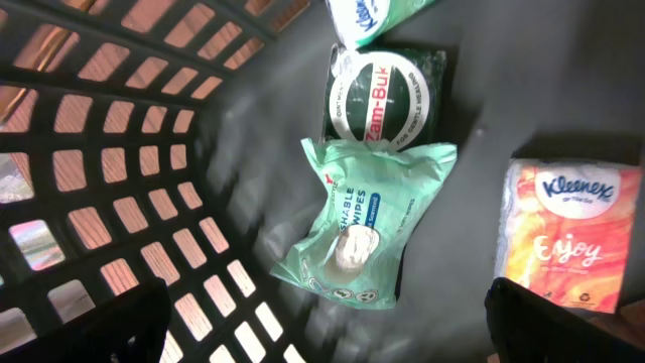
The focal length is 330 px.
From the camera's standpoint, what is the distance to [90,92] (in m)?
0.15

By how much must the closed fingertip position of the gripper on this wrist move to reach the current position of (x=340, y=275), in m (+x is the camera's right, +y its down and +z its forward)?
(0.009, 0.019, 0.088)

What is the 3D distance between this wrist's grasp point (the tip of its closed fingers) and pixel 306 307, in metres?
0.16

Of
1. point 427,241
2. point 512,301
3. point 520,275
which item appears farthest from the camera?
point 427,241

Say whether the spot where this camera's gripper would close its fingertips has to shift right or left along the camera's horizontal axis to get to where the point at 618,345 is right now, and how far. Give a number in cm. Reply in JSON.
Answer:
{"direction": "right", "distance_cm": 5.3}

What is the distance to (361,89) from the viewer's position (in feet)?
0.60

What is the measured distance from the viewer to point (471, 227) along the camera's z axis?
20.1 centimetres

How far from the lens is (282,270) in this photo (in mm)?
216

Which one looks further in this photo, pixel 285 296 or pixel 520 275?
pixel 285 296

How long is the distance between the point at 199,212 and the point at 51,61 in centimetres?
12.0

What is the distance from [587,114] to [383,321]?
0.18m

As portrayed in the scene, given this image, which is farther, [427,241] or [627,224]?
[427,241]

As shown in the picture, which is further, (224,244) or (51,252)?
(224,244)

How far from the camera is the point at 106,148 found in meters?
0.17

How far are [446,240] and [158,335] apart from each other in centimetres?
16.9

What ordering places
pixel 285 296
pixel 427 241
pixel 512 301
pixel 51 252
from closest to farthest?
pixel 512 301 < pixel 51 252 < pixel 427 241 < pixel 285 296

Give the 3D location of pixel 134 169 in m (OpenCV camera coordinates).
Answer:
(-0.113, -0.007, 0.192)

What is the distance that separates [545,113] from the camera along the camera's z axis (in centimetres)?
18.0

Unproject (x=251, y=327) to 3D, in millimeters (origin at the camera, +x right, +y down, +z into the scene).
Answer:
(-48, 94, 211)

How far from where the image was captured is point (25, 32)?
114 millimetres

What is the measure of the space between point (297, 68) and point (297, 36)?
0.062ft

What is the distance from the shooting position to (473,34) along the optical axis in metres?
0.18

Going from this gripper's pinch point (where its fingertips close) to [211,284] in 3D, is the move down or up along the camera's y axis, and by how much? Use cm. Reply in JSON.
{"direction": "down", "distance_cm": 3.0}

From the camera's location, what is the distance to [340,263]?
0.586ft

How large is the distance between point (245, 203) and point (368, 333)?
0.13m

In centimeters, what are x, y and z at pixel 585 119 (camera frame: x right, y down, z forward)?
(14.0, -3.4, 17.5)

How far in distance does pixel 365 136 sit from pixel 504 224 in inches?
3.64
